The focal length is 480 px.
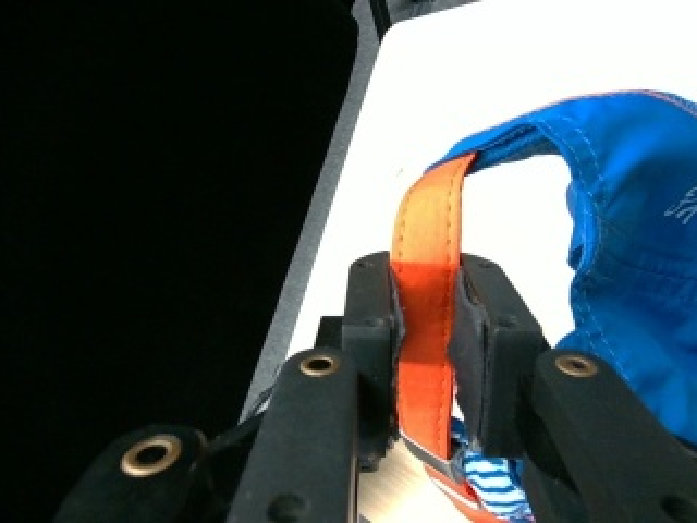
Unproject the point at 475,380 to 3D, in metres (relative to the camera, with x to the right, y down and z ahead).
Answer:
(0.022, 0.021, 0.081)

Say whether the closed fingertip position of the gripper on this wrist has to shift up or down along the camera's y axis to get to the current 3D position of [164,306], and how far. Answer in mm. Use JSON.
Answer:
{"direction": "down", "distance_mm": 105}

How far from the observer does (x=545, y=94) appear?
1.487 feet

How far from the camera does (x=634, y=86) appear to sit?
0.393 metres

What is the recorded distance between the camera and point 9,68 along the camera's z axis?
93.2cm

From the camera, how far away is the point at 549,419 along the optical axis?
64 millimetres

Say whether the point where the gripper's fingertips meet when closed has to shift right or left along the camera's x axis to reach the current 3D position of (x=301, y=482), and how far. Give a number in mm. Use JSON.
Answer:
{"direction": "left", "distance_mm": 21}

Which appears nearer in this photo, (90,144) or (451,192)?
(451,192)

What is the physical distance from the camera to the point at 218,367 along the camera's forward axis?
1353 millimetres

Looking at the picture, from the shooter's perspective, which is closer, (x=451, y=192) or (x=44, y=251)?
(x=451, y=192)

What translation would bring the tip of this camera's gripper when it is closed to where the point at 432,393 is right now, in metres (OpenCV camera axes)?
(0.005, 0.027, 0.007)

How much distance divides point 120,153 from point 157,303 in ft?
1.205

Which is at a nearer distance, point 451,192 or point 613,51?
point 451,192

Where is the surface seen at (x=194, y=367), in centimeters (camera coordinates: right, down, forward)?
(-41.0, 28.4, 130.4)

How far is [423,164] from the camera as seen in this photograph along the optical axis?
1.805ft

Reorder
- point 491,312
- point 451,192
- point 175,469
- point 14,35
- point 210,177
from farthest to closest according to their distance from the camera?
point 210,177 → point 14,35 → point 451,192 → point 491,312 → point 175,469

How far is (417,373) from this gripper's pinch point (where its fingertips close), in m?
0.022

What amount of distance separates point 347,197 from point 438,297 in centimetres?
53.7

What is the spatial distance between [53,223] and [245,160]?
47.4 cm

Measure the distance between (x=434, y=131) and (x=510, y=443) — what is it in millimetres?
510

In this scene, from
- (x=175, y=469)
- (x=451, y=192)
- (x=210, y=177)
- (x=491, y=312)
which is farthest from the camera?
(x=210, y=177)

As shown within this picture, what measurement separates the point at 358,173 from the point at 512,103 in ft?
0.733

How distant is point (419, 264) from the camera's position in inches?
4.16

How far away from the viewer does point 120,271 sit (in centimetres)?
113.6

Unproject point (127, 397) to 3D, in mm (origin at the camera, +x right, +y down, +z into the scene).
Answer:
(-540, 334, 1196)

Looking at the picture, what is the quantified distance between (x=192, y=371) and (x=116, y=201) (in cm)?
48.6

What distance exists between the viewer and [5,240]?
97.8cm
